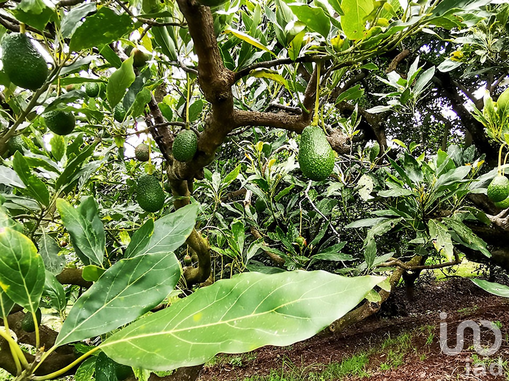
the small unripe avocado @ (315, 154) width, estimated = 59 mm.
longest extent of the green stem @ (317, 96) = 105 mm.
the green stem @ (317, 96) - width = 5 mm.
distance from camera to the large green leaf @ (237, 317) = 292 mm.
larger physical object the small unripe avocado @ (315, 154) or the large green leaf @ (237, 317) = The large green leaf.
